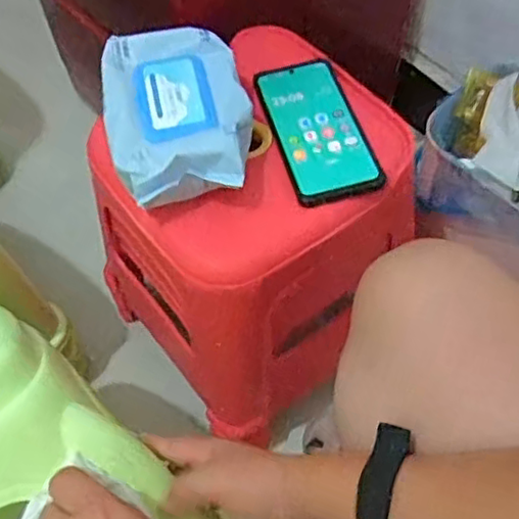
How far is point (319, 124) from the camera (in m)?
0.59
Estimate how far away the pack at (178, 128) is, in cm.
57.7
